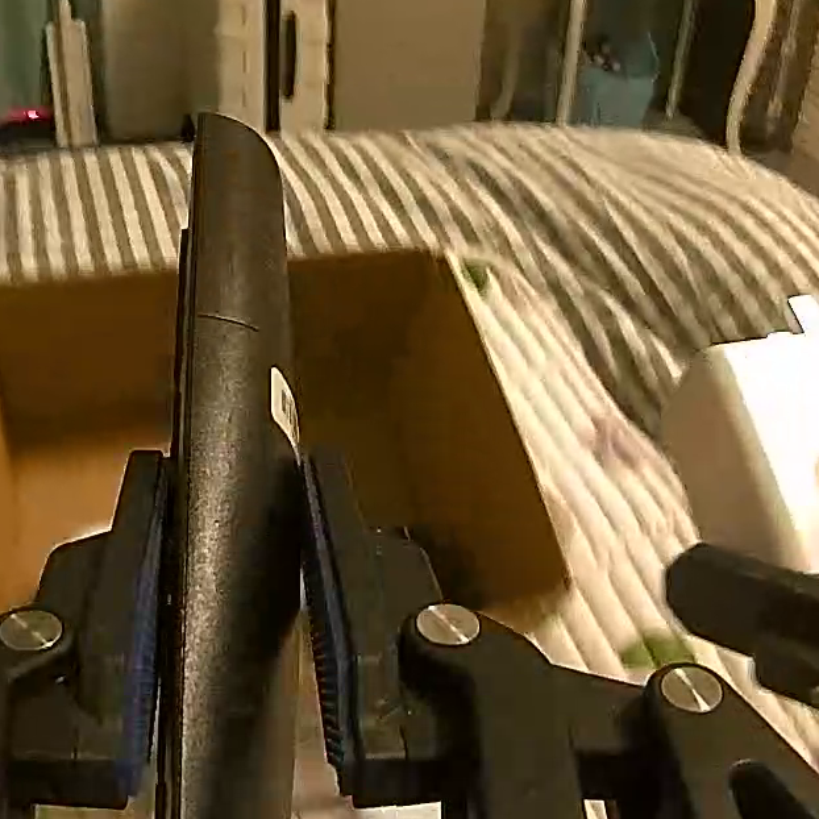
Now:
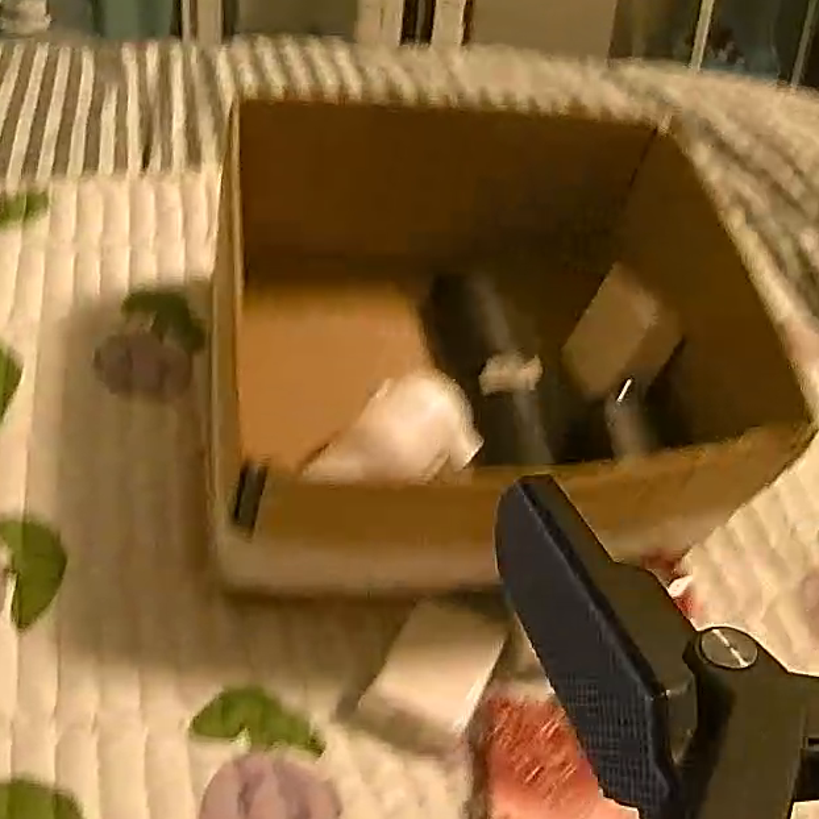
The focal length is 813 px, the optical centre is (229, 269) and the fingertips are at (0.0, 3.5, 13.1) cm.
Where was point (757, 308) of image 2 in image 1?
[520, 448]
